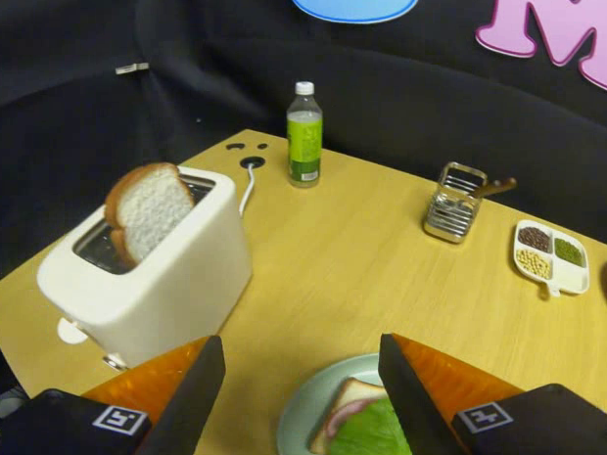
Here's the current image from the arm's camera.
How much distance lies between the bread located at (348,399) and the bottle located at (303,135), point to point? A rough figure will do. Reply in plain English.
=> distance from the bread located at (348,399) to the bottle located at (303,135) is roughly 46 cm
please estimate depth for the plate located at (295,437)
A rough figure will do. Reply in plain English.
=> The range from the camera to the plate located at (295,437) is 23 cm.
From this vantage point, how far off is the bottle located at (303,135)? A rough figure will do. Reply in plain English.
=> The bottle located at (303,135) is at a depth of 53 cm.
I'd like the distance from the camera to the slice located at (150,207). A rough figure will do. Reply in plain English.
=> In this image, the depth of the slice located at (150,207) is roughly 23 cm.
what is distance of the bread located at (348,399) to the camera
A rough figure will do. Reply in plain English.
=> The bread located at (348,399) has a depth from the camera of 26 cm.
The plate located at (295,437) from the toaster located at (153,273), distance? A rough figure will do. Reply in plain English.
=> Straight-line distance, the plate located at (295,437) to the toaster located at (153,273): 21 cm.
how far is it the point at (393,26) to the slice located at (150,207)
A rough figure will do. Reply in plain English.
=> In the real scene, the point at (393,26) and the slice located at (150,207) are separated by 58 cm, point to point.
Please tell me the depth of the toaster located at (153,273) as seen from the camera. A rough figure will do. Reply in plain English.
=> The camera's distance to the toaster located at (153,273) comes out to 22 cm.
